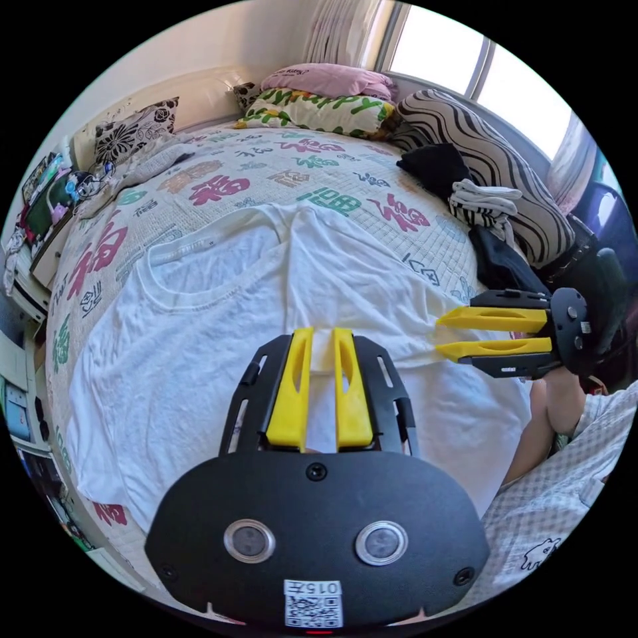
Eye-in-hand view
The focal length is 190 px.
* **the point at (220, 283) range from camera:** 18.5 cm
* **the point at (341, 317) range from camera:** 18.7 cm
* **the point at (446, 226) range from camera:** 31.4 cm
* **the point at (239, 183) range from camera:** 29.1 cm
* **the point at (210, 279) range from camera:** 18.6 cm
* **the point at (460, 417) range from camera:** 16.2 cm
